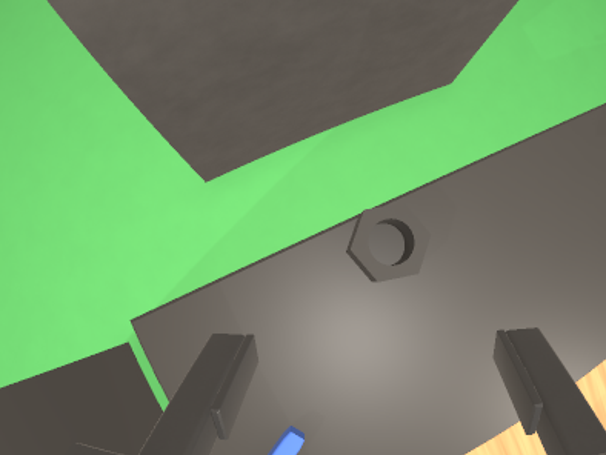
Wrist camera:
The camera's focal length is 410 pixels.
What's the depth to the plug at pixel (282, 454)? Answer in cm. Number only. 20.4
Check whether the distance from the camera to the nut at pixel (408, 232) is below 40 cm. yes
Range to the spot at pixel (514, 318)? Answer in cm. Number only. 22.6
